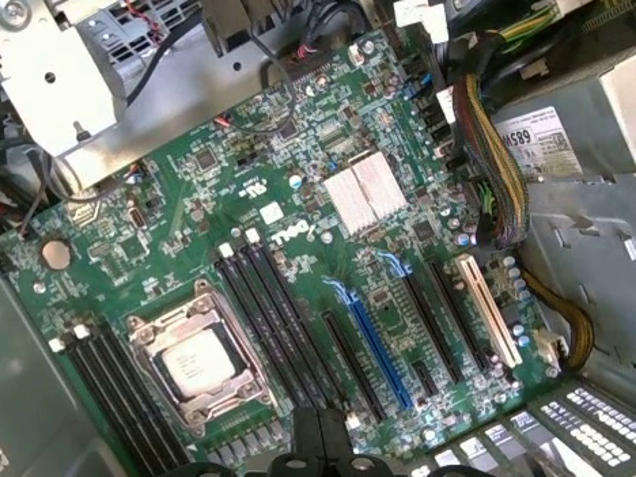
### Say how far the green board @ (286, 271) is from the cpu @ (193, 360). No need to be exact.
It's about 4 in.

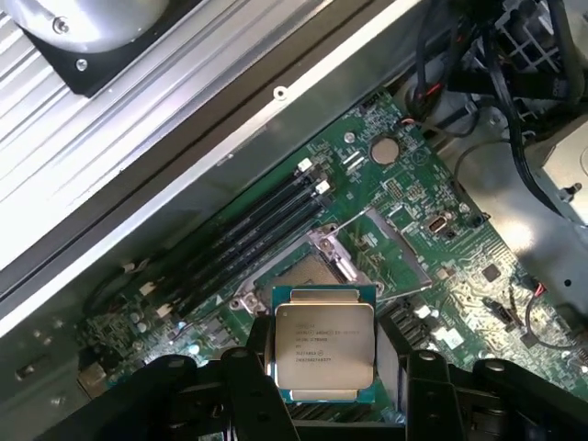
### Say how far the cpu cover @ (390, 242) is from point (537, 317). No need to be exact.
It's about 5 in.

